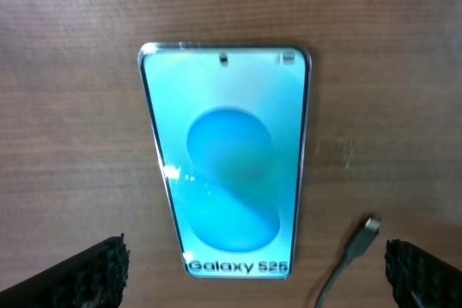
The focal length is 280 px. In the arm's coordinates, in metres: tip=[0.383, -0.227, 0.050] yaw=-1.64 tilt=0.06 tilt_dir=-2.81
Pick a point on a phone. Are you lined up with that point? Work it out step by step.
Phone: pixel (226, 90)
Where the gripper would land: (258, 172)
Error right in the image: about -0.014 m
Error up in the image: about 0.041 m
Image right, in the arm's axes = (cos(yaw), sin(yaw)) = (cos(-1.64), sin(-1.64)) = (-0.069, -0.998)
Image up, in the arm's axes = (-sin(yaw), cos(yaw)) = (0.998, -0.069)
Move = error right * image right + error up * image up = -0.014 * (-0.069, -0.998) + 0.041 * (0.998, -0.069) = (0.042, 0.011) m
Goal = tip + move = (0.383, -0.227) + (0.042, 0.011) = (0.425, -0.216) m
Distance to move = sqrt(0.042^2 + 0.011^2) = 0.043 m
Lined up (within 0.02 m)? 0.043 >= 0.02, so no
